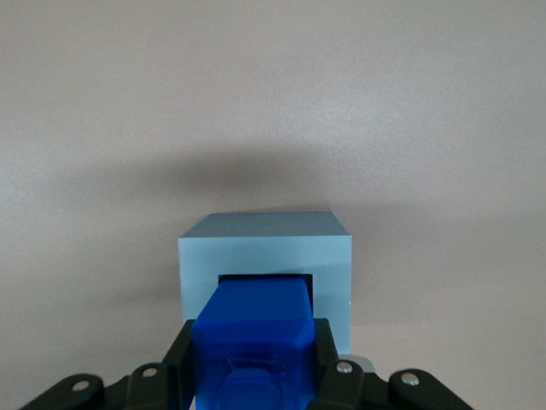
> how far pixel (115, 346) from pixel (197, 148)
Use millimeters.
about 167 millimeters
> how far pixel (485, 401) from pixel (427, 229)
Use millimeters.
about 148 millimeters
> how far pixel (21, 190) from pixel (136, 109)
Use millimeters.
about 105 millimeters
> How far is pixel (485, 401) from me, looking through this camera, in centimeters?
about 27.5 centimeters
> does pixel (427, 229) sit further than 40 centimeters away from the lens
no
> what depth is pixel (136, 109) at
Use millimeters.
about 253 millimeters
